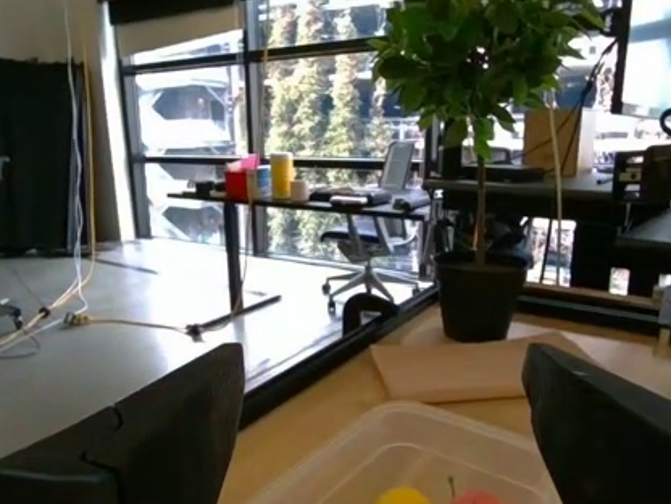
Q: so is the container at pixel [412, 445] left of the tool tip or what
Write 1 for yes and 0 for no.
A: 0
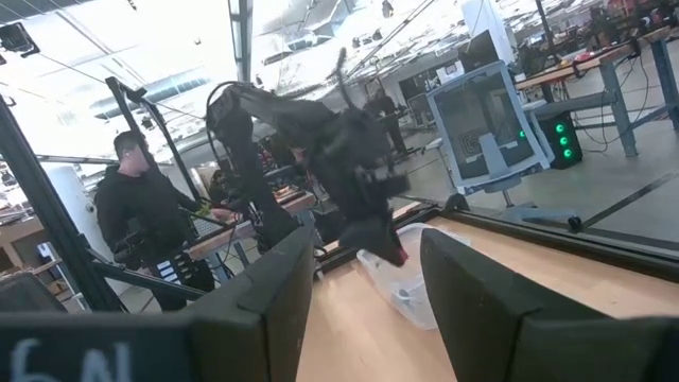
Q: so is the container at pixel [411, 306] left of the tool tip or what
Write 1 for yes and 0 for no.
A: 0
